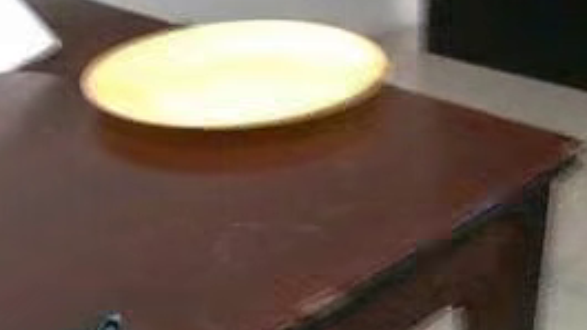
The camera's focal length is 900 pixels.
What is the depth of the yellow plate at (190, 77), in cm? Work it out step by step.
True size ≈ 21.3 cm
Edge pixels: (82, 83), (385, 67)
Size in pixels = √((385 - 82)² + (83 - 67)²) = 303 px
Distance from the camera = focal length × true size / size in pixels = 900 × 21.3 / 303 = 63.3 cm
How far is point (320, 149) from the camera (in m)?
0.550
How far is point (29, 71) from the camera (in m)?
0.696
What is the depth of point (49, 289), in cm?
42.0
